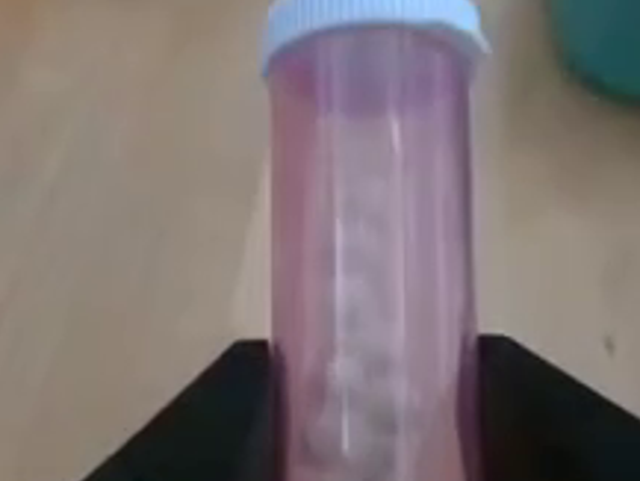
Judging by eye, the spot at pixel (437, 467) is 3.8 inches from the camera.
Between the spot at pixel (414, 278) and the spot at pixel (600, 367), the one lying at greater depth is the spot at pixel (600, 367).
The range from the camera to the spot at pixel (225, 196) is 12.9 inches.
Between the spot at pixel (287, 385) and the spot at pixel (210, 39), the nearer to the camera turns out to be the spot at pixel (287, 385).
Judging by eye, the spot at pixel (272, 95) is 4.4 inches from the camera.
Measured in 3D, the distance from the spot at pixel (600, 367) to the spot at pixel (437, 467) is 9.9 inches.
